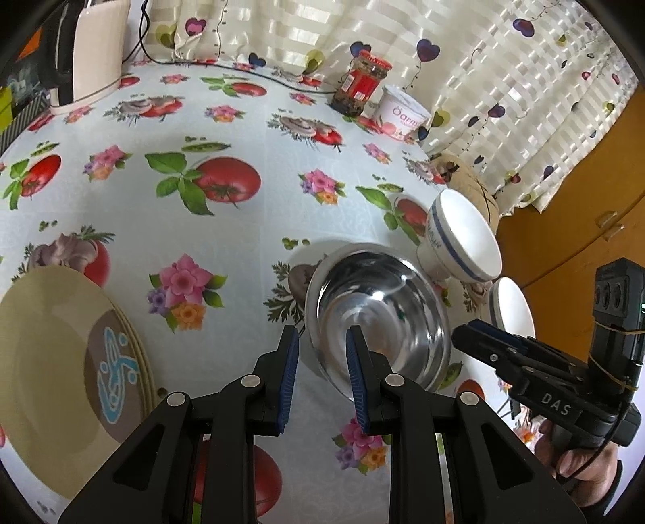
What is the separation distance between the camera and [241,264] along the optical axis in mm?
184

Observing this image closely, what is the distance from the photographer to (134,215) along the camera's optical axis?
161 millimetres

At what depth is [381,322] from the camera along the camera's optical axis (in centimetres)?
20.0

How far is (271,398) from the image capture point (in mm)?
73

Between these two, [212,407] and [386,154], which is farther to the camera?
[386,154]

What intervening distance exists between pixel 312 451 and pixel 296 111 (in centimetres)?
43.3

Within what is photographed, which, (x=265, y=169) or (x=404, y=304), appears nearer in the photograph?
(x=404, y=304)

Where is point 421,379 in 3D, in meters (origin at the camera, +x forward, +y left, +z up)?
(0.168, -0.078, -0.084)

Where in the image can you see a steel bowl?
(378, 319)

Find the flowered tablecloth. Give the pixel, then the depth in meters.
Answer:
(225, 250), 0.184 meters

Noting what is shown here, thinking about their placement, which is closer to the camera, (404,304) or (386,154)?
(404,304)

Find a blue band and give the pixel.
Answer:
[449,246]

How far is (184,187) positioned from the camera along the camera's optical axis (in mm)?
193

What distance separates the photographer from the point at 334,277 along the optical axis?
0.18 m

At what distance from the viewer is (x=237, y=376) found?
0.15 m

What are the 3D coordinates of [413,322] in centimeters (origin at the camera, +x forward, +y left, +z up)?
(19.7, -7.8, -4.4)

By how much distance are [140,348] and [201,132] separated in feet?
0.80

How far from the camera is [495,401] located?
0.23 metres

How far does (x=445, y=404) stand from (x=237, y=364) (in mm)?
129

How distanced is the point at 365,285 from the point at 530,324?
25.7cm
